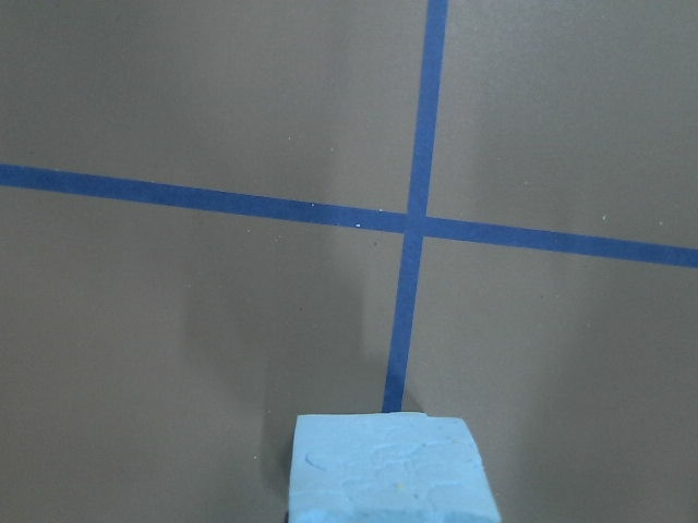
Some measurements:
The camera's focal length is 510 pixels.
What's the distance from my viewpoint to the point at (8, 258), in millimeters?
236 millimeters
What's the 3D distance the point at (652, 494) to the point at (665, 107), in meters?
0.212 meters
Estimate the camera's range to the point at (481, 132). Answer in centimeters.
25.6 centimeters
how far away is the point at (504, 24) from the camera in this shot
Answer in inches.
10.0 inches
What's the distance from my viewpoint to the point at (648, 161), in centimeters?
26.6 centimeters
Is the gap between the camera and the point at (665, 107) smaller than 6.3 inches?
No
